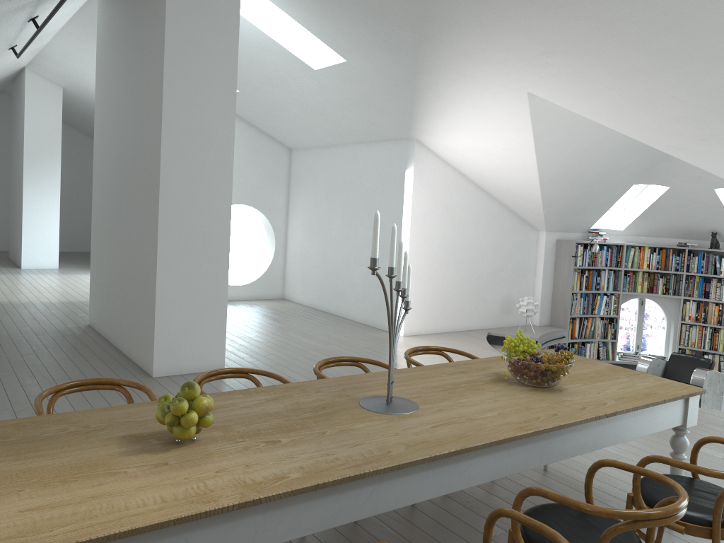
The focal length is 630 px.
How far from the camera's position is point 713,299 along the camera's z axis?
957cm

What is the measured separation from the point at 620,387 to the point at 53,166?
1289 centimetres

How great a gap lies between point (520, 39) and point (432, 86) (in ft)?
4.96

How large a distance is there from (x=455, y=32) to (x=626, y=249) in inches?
232

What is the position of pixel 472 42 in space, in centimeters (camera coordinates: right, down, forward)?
(98, -185, 553)

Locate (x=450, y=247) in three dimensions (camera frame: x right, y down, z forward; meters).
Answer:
(1.23, -0.08, 8.71)

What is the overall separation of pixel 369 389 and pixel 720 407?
22.1 ft

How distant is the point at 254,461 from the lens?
2.11 metres

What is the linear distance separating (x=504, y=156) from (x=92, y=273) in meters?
5.26

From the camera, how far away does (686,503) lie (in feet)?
7.07

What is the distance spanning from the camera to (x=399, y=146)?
8.45 meters

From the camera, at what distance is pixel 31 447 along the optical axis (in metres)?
2.12

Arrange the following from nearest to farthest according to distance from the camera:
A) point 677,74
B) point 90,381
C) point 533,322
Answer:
point 90,381 < point 677,74 < point 533,322

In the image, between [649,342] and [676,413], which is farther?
[649,342]

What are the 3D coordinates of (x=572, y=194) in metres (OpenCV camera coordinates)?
(2.88, -0.80, 8.57)

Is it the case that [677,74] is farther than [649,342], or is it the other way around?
[649,342]

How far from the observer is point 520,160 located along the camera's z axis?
7508 mm

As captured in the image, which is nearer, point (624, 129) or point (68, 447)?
point (68, 447)

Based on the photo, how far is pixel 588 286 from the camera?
9840mm

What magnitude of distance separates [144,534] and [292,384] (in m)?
1.37

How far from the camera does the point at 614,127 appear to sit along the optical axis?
595 centimetres

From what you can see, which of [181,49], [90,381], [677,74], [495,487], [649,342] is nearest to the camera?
[90,381]

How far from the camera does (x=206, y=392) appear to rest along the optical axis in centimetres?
545
